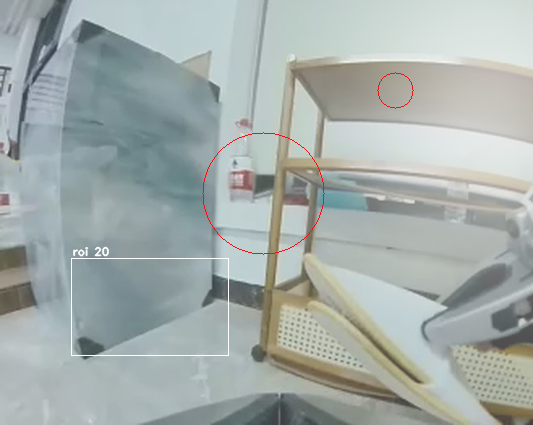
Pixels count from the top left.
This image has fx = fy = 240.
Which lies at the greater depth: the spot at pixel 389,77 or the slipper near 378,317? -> The spot at pixel 389,77 sits farther back.
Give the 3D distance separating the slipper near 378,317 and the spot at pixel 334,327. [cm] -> Just about 3.7 centimetres.
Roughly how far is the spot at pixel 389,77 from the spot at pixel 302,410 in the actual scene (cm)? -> Close to 58.8 centimetres.
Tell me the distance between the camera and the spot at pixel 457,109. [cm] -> I'd estimate 49.8 centimetres.
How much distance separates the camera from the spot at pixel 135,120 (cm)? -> Roughly 61.0 centimetres.
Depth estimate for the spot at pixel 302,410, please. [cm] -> I'd say 7.5 centimetres.
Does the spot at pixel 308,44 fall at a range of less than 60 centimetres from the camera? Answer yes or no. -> No
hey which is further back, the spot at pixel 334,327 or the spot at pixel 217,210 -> I think the spot at pixel 217,210.
